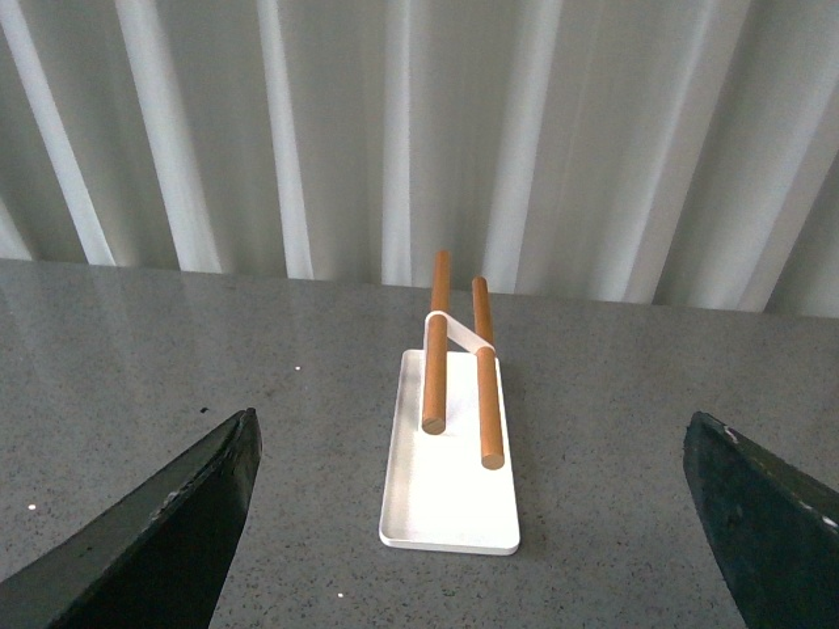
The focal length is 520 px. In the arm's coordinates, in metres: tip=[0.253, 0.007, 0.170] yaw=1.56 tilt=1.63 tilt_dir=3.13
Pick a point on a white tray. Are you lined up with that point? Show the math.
White tray: pixel (446, 503)
Where the gripper would land if it went straight down: below the picture
Offset right in the picture ~ 0.020 m
Offset up in the picture ~ 0.229 m
Picture right, in the arm's axes = (cos(yaw), sin(yaw)) = (cos(1.56), sin(1.56)) = (0.011, 1.000)
Picture up, in the arm's axes = (-sin(yaw), cos(yaw)) = (-1.000, 0.011)
Move = offset right * picture right + offset up * picture up = 0.020 * (0.011, 1.000) + 0.229 * (-1.000, 0.011) = (-0.229, 0.023) m
Target = tip + move = (0.253, 0.007) + (-0.229, 0.023) = (0.024, 0.030) m
Distance to move = sqrt((-0.229)**2 + 0.023**2) = 0.230 m
Lined up (within 0.02 m)? 0.230 >= 0.02, so no
